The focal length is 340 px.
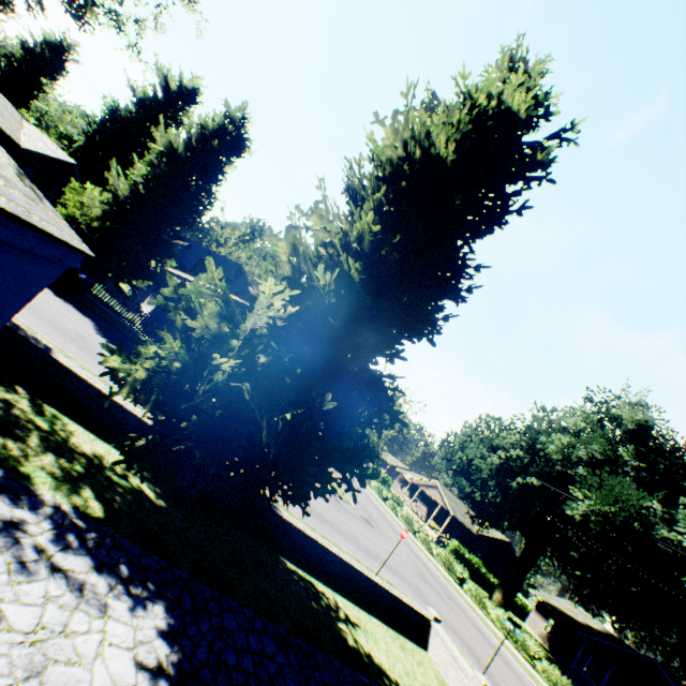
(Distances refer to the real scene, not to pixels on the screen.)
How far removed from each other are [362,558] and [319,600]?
717 centimetres

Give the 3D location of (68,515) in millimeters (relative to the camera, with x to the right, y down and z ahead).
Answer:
(-4531, 2835, 5652)

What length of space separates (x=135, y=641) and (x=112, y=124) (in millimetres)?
52139

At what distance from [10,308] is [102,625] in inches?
185

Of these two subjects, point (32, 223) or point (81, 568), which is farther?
point (81, 568)

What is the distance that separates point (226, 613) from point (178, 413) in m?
4.11

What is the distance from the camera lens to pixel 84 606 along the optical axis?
4555mm

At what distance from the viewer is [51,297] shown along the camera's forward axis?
50.6 feet

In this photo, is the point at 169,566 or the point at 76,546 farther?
the point at 169,566

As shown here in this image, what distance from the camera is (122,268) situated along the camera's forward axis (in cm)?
2191

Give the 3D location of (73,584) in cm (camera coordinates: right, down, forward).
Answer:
(-370, 331, 470)

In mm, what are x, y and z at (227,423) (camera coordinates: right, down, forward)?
(-2400, 1686, 7145)

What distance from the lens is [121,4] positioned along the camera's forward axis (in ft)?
41.9

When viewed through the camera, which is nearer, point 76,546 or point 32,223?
point 32,223

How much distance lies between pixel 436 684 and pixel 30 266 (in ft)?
47.2

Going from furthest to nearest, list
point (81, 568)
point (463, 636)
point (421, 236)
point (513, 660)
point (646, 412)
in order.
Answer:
point (646, 412)
point (513, 660)
point (463, 636)
point (421, 236)
point (81, 568)

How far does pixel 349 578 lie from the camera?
445 inches

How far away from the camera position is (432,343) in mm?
8508

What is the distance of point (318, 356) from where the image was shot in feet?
27.5

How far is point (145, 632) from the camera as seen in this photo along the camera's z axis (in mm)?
4859

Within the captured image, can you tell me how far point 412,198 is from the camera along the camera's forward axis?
9359 mm

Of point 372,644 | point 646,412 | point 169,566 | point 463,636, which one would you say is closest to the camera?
point 169,566

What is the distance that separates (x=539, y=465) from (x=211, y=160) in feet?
110
